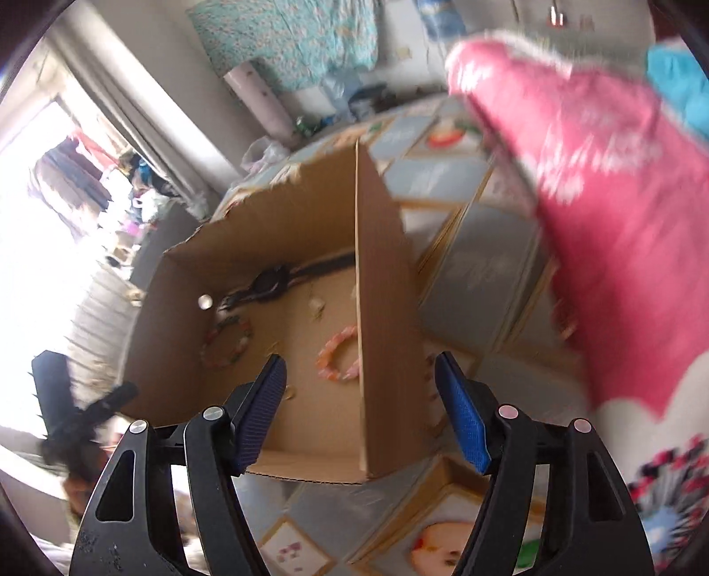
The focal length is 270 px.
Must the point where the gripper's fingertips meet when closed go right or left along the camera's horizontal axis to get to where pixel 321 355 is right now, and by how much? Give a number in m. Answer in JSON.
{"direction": "left", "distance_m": 0.038}

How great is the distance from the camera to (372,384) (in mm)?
104

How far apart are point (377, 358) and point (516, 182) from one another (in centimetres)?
25.4

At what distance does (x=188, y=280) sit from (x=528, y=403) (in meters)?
0.411

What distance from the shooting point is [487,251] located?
0.711 feet

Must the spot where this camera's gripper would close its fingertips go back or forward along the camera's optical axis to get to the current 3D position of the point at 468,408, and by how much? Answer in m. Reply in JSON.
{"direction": "back", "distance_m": 0.054}

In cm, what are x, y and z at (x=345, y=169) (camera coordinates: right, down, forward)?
(-1.3, -10.2, 21.2)

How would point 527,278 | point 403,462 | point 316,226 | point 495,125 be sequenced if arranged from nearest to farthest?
point 403,462 → point 527,278 → point 316,226 → point 495,125

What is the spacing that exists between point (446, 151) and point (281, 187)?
0.720 ft

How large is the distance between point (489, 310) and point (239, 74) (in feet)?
6.592

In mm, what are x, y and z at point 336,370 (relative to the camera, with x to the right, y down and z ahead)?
(-22, 69, 232)

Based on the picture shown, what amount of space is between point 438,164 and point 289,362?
286mm

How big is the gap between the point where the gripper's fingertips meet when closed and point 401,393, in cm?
2.6

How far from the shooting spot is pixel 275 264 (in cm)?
31.7

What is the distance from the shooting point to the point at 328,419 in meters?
0.211

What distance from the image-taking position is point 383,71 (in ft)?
4.666

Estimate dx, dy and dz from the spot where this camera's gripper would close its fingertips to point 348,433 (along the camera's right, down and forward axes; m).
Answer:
(-0.012, 0.078, 0.069)

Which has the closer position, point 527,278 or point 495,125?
point 527,278

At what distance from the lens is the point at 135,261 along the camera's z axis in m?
1.126

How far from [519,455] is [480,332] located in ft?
0.477

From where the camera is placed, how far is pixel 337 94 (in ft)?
4.760

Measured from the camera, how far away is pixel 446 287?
0.223 metres

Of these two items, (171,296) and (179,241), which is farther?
(179,241)

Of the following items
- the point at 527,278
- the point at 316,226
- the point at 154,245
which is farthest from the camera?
the point at 154,245

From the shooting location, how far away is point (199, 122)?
126.2cm

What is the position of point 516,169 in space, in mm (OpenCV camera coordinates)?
(191, -151, 274)
